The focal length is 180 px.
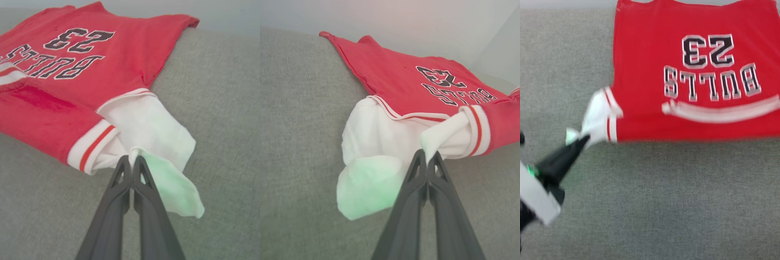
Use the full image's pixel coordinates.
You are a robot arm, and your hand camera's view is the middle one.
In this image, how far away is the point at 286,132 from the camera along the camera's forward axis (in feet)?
0.67

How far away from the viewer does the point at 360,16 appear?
14.54 inches

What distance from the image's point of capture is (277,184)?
0.17 metres

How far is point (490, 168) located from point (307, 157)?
241mm

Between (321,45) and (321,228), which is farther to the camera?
(321,45)

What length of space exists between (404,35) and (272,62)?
11.15 inches

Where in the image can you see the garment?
[423,90]

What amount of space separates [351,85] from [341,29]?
18.3cm

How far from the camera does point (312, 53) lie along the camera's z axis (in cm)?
29.9

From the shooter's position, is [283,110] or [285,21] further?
[285,21]

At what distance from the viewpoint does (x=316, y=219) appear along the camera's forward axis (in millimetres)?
164

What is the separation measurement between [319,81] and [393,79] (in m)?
0.11

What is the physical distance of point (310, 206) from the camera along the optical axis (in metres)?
0.17

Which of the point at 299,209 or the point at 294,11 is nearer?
the point at 299,209

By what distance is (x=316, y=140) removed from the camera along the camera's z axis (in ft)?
0.68

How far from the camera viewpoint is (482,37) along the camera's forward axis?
0.50 metres

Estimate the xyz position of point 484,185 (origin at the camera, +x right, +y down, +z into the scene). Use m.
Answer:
(0.129, 0.079, 0.229)

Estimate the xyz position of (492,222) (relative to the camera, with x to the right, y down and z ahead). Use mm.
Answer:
(127, 118, 203)
